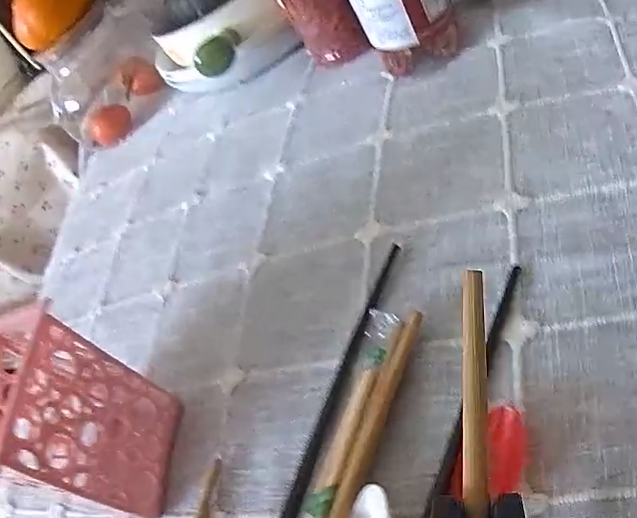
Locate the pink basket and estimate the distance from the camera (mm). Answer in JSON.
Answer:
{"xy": [67, 421], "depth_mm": 228}

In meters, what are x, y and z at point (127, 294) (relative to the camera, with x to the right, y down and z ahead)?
(-0.134, 0.019, 0.375)

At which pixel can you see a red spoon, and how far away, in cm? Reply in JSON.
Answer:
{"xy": [509, 444], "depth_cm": 17.8}

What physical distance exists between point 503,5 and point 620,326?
10.39 inches

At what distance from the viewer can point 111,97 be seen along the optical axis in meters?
0.549

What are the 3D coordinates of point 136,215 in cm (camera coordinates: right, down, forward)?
(-14.6, -3.9, 43.0)

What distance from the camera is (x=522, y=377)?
0.201 meters

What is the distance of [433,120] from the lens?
316 millimetres

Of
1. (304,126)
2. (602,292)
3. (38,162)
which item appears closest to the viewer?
(602,292)

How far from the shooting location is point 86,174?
54.3cm

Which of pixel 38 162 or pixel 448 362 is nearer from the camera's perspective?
pixel 448 362

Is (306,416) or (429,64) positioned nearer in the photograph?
(306,416)

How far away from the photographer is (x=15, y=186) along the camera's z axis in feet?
2.039

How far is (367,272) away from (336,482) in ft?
0.340

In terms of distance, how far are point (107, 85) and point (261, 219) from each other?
0.328 m

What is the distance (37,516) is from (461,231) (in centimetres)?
32.1

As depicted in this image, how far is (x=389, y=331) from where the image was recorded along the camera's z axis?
0.243m

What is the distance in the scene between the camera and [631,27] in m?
0.284

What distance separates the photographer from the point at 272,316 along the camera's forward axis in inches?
11.43
